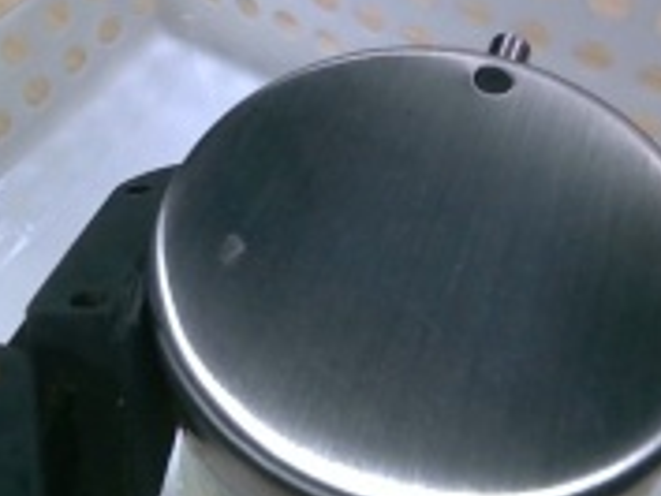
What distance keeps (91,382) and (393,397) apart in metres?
0.027

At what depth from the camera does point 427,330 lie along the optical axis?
0.210 ft

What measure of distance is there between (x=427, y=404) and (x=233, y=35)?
19.1 centimetres

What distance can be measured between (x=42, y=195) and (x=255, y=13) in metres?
0.076

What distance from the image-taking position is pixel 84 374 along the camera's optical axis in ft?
0.232

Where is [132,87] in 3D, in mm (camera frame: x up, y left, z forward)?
(47, 57, 232)

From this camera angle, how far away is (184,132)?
222mm

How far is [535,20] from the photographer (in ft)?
0.560

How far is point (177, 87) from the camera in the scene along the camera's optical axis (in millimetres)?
232

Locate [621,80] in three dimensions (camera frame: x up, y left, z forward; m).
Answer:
(0.036, -0.062, 0.170)

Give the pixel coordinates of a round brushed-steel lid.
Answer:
(442,270)

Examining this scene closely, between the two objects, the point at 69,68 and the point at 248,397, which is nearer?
the point at 248,397

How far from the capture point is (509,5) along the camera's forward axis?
0.564 feet

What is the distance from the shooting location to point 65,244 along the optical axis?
20.4 centimetres

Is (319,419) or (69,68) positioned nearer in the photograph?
(319,419)

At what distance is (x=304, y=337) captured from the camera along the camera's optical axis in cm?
6.3

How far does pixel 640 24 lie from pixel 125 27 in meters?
0.142
